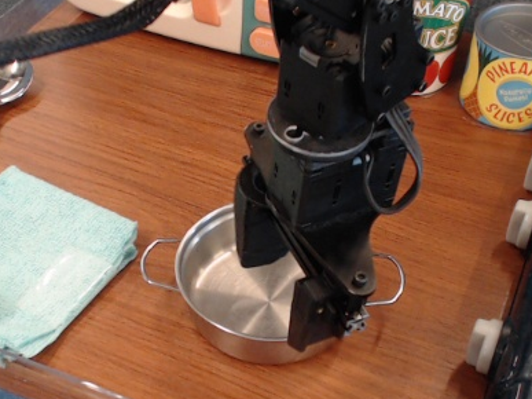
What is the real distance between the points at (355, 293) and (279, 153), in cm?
6.1
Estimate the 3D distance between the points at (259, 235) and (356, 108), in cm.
10.9
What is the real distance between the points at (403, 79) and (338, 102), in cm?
2.6
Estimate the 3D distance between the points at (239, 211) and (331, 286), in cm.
7.0
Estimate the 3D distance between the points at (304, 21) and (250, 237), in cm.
12.3
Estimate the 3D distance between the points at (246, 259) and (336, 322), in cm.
7.6
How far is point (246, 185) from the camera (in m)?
0.366
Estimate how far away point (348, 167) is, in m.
0.313
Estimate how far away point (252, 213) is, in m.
0.372
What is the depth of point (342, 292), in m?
0.332
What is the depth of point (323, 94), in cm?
28.2
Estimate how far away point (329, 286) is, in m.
0.328
